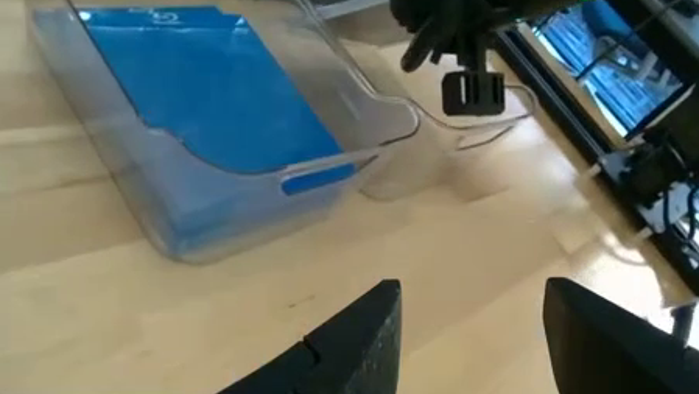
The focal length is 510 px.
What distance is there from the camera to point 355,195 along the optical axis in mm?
431

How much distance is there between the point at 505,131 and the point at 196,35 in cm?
38.3

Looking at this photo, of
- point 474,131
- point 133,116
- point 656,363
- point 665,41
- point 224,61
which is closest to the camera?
point 656,363

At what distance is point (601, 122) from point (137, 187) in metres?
0.695

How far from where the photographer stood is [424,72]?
61.2cm

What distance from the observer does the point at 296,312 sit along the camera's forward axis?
0.340m

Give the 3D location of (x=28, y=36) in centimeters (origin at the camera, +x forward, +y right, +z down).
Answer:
(37.9, -21.9, -11.0)

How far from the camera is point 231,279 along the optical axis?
0.334m

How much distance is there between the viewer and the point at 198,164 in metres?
0.248

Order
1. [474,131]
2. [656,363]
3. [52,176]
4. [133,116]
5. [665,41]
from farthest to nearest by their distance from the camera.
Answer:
1. [665,41]
2. [474,131]
3. [52,176]
4. [133,116]
5. [656,363]

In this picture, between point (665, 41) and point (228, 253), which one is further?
point (665, 41)

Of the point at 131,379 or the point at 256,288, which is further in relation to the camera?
the point at 256,288

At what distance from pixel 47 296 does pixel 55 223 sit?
0.045m

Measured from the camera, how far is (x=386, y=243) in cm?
41.4

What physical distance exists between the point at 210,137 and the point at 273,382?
0.979 feet

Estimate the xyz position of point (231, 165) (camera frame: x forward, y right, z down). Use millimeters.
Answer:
(337, -75, -20)

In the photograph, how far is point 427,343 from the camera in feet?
1.217

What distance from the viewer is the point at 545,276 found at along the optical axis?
48.3cm

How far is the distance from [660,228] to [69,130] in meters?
0.656

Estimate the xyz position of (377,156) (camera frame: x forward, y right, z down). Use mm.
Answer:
(330, 19, -26)

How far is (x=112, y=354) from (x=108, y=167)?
0.122 metres

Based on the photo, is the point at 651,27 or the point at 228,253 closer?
the point at 228,253

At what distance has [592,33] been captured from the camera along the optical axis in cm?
253.7
